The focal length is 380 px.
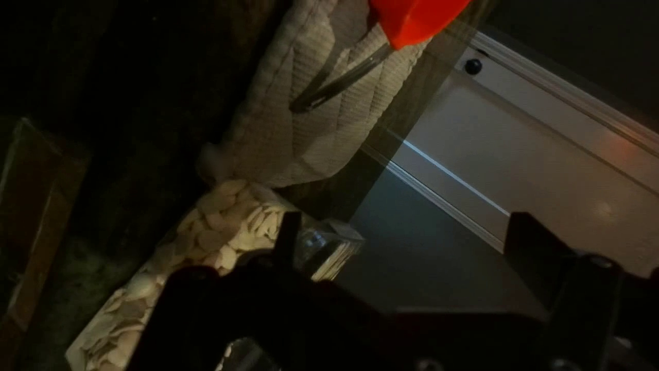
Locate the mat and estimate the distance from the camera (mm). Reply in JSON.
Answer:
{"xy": [309, 128], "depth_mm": 260}

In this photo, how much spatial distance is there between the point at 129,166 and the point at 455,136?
228.2 centimetres

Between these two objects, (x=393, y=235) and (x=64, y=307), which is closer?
(x=64, y=307)

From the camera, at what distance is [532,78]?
189.9cm

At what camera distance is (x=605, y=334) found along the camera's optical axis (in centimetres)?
7.9

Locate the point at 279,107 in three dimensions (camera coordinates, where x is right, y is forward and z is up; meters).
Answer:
(-0.030, 0.213, 0.045)

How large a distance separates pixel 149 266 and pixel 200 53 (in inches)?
4.82

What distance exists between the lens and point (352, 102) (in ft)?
0.957

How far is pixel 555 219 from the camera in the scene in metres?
2.172

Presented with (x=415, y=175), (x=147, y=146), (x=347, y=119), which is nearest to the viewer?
(x=147, y=146)

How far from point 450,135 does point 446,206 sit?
1.632 feet

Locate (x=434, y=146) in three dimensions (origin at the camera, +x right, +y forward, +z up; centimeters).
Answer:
(64.7, 238.7, 25.8)

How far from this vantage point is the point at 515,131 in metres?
2.067

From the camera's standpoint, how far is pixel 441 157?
2389mm

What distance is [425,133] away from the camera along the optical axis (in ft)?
7.846

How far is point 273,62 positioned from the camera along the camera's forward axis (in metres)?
0.187

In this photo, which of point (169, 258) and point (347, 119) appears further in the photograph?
point (347, 119)

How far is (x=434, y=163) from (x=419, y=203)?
294 millimetres
